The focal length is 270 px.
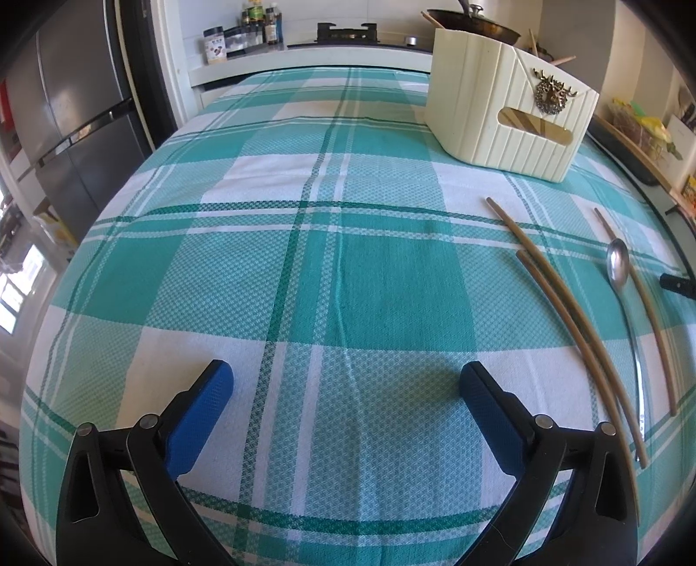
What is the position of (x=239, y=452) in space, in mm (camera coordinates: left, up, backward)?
(43, -67, -88)

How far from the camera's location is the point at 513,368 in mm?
108

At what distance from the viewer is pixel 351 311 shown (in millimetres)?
127

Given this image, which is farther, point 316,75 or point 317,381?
point 316,75

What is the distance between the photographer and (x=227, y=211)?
168 mm

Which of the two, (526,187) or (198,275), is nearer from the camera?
(198,275)

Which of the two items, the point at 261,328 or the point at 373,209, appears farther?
the point at 373,209

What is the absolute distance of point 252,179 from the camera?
0.620 ft

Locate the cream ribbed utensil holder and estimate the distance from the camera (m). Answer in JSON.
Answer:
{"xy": [509, 113], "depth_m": 0.160}

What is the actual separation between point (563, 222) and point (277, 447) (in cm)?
26.3

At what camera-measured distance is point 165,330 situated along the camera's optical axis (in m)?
0.118

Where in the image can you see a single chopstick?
(654, 324)

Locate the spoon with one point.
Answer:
(617, 266)

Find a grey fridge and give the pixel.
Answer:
[65,130]

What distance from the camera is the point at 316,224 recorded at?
16.0 cm

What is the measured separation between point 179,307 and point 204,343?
0.098 ft

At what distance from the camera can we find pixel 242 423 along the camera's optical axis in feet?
0.314

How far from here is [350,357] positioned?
4.49 inches

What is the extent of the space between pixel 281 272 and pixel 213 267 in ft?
0.137

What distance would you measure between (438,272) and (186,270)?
5.74 inches

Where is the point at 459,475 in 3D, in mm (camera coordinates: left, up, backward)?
(-47, -77, -83)
